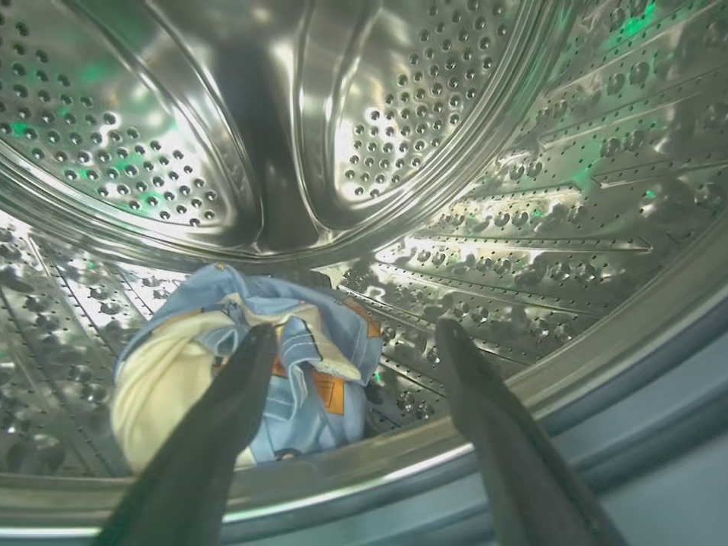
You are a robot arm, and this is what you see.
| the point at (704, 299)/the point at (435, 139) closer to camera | The point at (704, 299) |
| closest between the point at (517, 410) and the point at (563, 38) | The point at (517, 410) |
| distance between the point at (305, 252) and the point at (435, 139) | 15.9 cm |
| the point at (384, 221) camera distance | 35.5 cm |
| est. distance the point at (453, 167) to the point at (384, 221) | 7.7 cm |
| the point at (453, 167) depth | 33.1 cm |
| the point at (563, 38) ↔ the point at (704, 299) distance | 23.5 cm |
